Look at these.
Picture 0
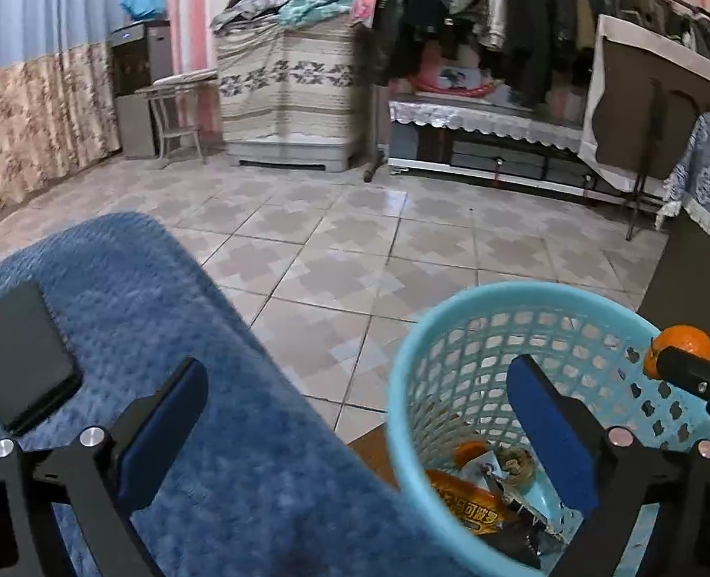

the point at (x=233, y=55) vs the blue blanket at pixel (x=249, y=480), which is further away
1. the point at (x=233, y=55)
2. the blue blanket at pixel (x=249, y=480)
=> 1. the point at (x=233, y=55)
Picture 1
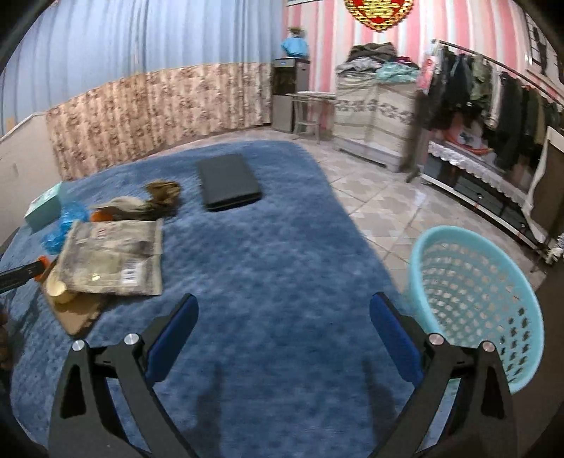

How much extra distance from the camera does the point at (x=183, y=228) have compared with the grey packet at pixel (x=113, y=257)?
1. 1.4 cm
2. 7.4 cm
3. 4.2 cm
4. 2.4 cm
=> 2. 7.4 cm
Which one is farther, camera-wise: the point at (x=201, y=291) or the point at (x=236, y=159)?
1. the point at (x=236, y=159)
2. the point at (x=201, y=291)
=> 1. the point at (x=236, y=159)
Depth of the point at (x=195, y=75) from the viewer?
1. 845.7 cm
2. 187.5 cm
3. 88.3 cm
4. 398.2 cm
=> 2. 187.5 cm
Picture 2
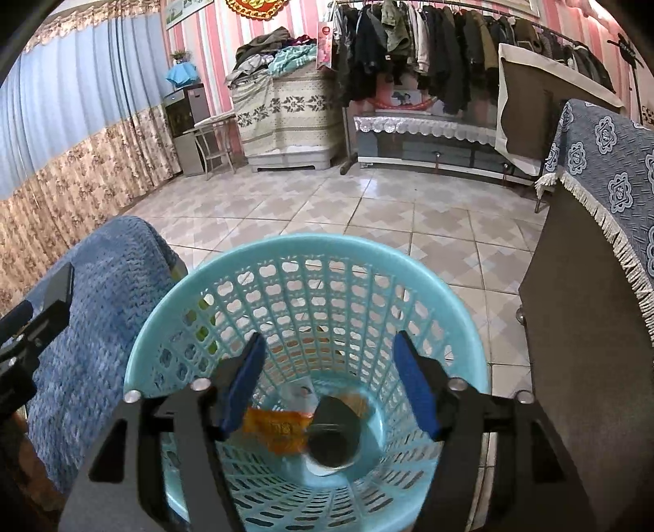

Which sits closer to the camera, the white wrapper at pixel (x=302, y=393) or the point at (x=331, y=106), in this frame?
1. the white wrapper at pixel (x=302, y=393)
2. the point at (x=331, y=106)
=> 1. the white wrapper at pixel (x=302, y=393)
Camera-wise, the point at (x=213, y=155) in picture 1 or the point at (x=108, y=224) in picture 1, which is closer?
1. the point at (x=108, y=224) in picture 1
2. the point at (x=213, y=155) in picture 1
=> 1. the point at (x=108, y=224) in picture 1
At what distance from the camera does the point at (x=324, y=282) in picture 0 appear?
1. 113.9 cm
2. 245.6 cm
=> 1. 113.9 cm
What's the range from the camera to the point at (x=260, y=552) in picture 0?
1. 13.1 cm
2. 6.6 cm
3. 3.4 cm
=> 1. 13.1 cm
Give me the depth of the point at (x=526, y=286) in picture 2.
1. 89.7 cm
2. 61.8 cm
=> 2. 61.8 cm
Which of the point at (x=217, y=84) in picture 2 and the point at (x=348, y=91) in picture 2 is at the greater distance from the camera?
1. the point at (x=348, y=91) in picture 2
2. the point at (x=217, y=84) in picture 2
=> 2. the point at (x=217, y=84) in picture 2
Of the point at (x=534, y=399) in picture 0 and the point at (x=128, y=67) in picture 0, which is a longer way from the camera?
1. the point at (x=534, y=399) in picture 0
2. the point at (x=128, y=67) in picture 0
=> 2. the point at (x=128, y=67) in picture 0
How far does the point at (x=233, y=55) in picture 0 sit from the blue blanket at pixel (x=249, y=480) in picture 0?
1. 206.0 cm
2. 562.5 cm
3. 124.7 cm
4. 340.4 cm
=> 1. 206.0 cm
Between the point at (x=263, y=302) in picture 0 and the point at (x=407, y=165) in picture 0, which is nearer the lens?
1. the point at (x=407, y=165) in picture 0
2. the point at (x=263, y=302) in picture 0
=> 2. the point at (x=263, y=302) in picture 0
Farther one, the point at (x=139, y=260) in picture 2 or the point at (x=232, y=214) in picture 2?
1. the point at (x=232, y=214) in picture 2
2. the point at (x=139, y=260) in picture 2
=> 1. the point at (x=232, y=214) in picture 2
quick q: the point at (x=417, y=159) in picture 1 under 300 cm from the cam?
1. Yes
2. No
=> 1. Yes
